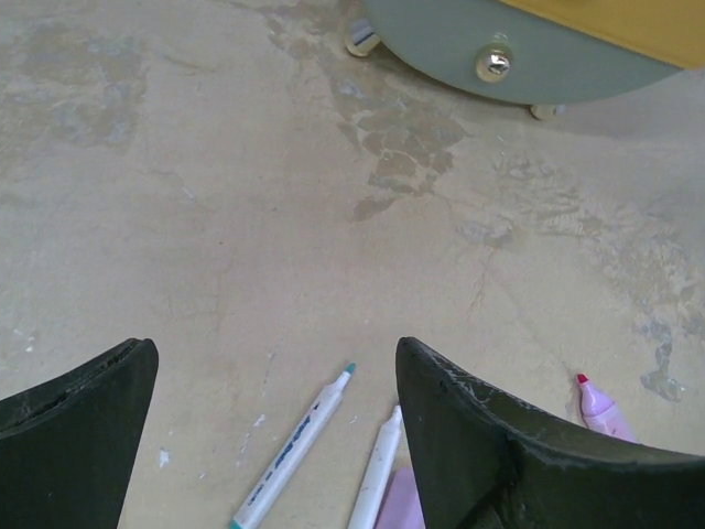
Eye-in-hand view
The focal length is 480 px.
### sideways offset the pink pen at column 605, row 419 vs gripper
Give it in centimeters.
The lateral offset of the pink pen at column 605, row 419 from the gripper fingertips is 20.5 centimeters right.

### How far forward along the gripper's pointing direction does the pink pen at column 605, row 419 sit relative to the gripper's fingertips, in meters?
The axial distance from the jaws to the pink pen at column 605, row 419 is 0.048 meters.

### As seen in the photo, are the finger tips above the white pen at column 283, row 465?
Yes.

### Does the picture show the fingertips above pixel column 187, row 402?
Yes.

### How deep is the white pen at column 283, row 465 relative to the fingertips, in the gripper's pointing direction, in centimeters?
The axial distance from the jaws to the white pen at column 283, row 465 is 1.0 centimeters.

